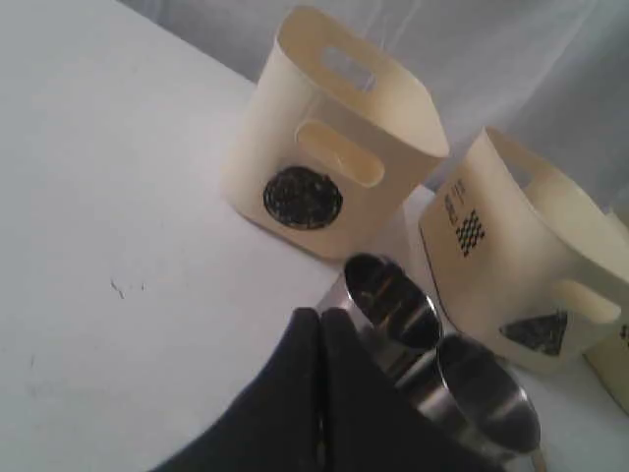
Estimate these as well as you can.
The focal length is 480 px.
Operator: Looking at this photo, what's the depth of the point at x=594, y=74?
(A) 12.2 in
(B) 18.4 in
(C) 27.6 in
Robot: C
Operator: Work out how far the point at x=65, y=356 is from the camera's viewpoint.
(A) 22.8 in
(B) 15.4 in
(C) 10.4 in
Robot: C
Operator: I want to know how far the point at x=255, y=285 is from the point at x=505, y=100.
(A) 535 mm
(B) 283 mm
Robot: A
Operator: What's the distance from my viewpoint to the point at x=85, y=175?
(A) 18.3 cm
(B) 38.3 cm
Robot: B
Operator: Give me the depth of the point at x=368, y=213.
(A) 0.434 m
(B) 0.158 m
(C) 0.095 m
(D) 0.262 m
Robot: A
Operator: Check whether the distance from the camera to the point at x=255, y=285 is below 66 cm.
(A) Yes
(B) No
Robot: A
